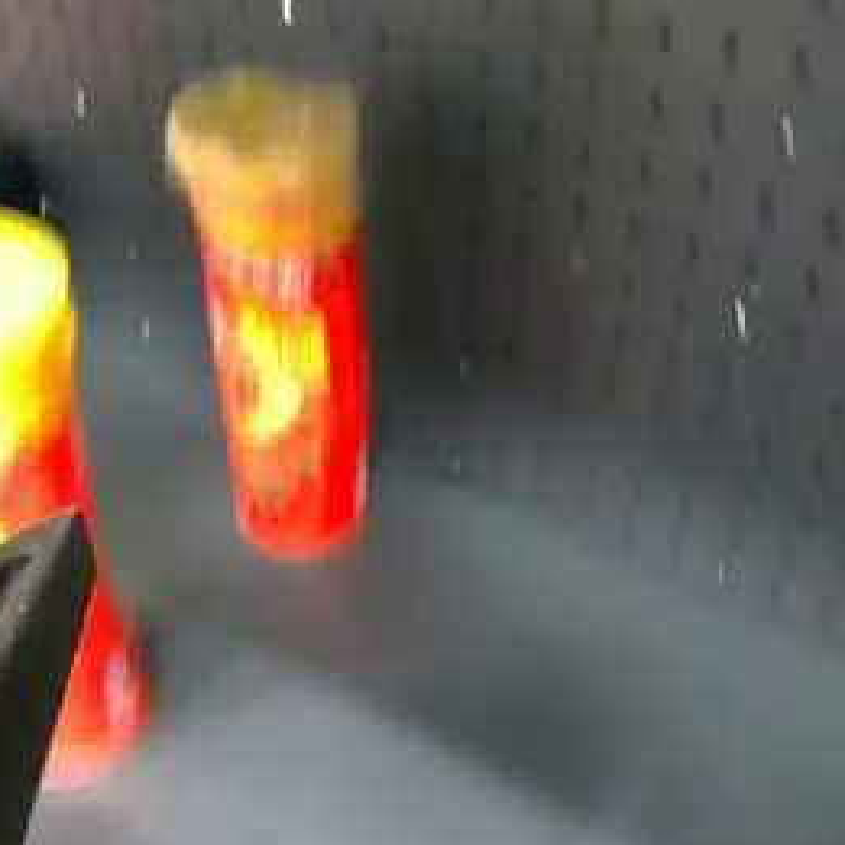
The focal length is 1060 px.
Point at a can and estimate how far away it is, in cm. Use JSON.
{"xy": [257, 124], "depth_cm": 41.1}
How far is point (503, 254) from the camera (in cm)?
48.2
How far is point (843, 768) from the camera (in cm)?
45.2
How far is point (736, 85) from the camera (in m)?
0.387
